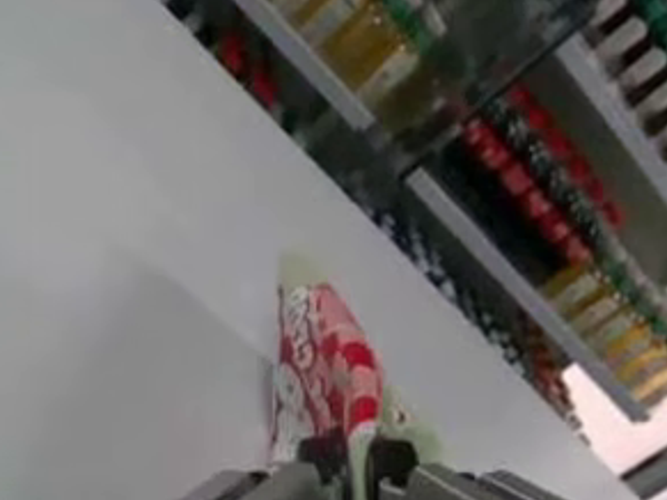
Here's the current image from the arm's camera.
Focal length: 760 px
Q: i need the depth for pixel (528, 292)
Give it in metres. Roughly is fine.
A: 1.56 m
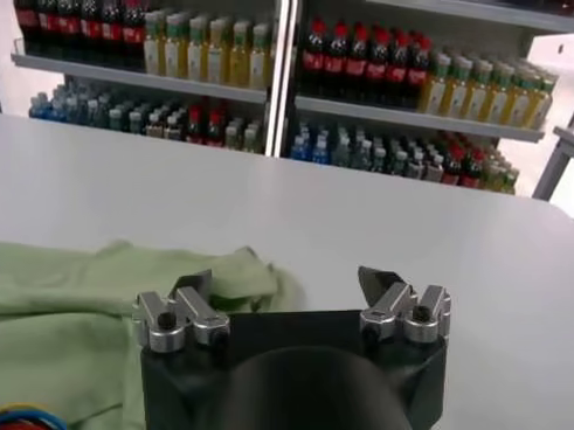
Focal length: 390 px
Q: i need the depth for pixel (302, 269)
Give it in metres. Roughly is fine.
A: 0.38 m
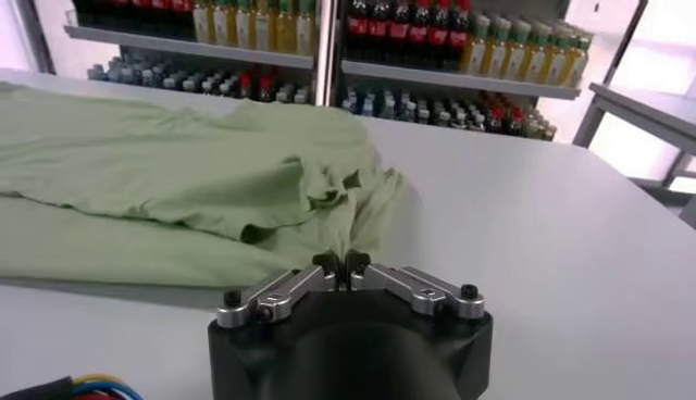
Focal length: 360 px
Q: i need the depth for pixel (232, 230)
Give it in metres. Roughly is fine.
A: 0.28 m
